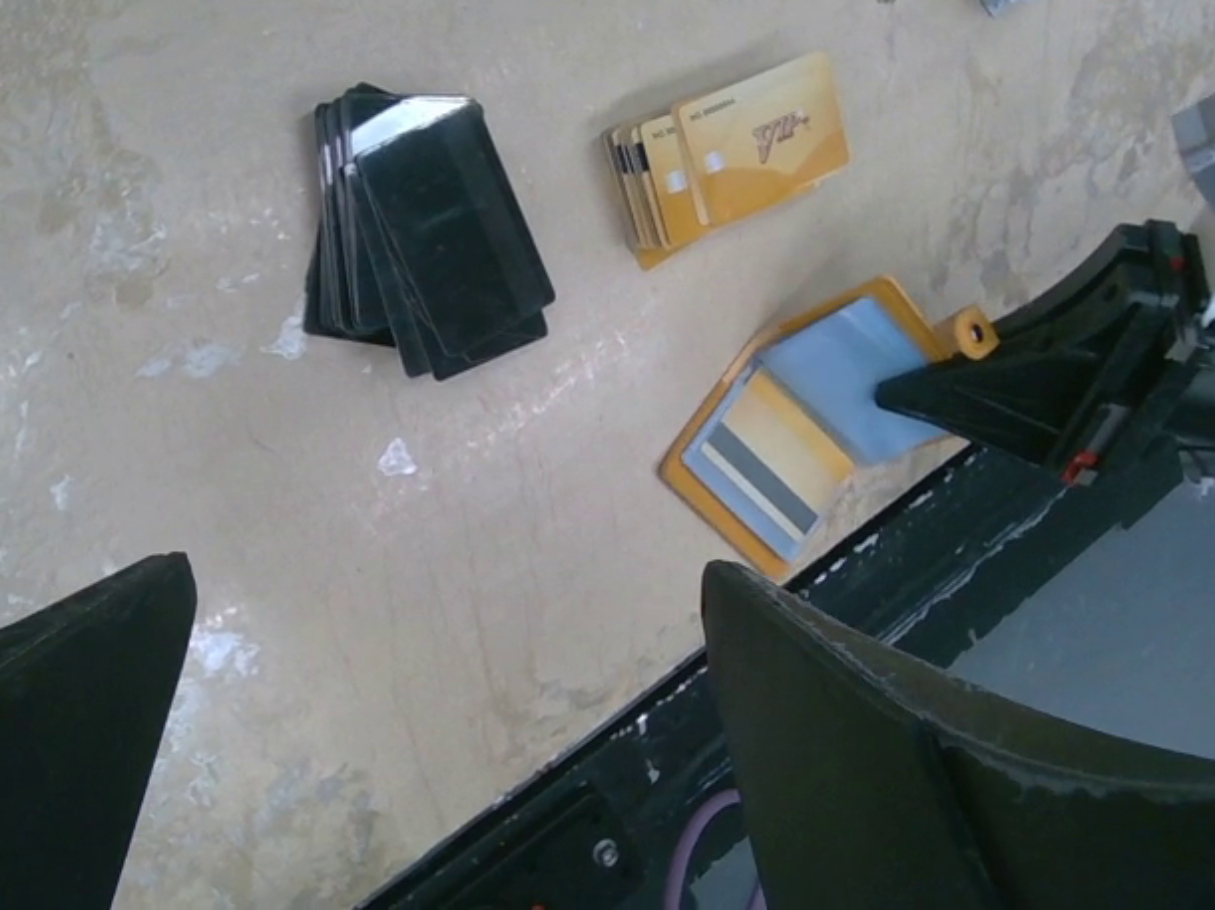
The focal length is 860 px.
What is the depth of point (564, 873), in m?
0.434
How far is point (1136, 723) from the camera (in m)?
0.609
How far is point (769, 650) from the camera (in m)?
0.114
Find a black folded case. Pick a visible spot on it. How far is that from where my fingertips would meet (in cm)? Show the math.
Where the fingertips would meet: at (443, 580), depth ≈ 14.8 cm
Black folded case: at (429, 233), depth ≈ 33.1 cm
Forward = object depth - fingertip depth = 33.1 - 14.8 = 18.3 cm
Right of the fingertips ≈ -1.5 cm
Down from the fingertips ≈ -10.4 cm
Straight-line distance = sqrt(forward^2 + right^2 + down^2) = sqrt(18.3^2 + (-1.5)^2 + (-10.4)^2) = 21.1 cm
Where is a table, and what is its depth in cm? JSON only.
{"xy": [445, 582], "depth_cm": 39.4}
